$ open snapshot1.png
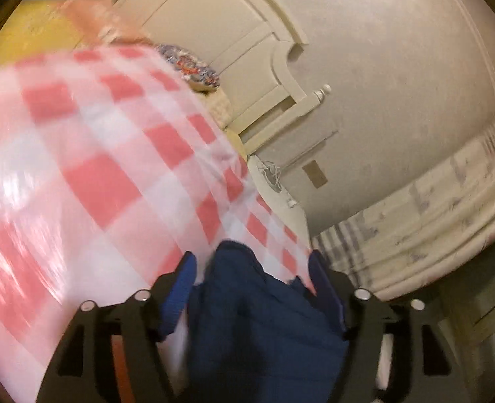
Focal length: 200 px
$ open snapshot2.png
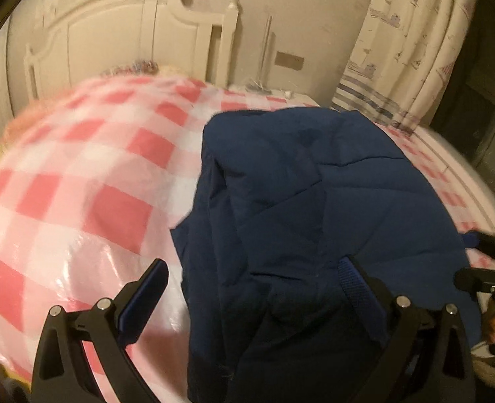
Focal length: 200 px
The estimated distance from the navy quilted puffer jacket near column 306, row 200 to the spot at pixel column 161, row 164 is 6.9 inches.
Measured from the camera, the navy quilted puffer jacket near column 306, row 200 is 4.7 inches away.
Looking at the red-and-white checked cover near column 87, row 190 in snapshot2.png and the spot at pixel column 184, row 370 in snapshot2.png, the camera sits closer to the spot at pixel column 184, row 370 in snapshot2.png.
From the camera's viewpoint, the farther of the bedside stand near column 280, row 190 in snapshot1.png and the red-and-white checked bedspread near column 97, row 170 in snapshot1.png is the bedside stand.
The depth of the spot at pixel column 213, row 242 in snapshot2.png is 4.3 inches.
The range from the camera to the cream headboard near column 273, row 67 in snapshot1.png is 33.4 inches.
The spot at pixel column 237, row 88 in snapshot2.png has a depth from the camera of 39.9 inches.
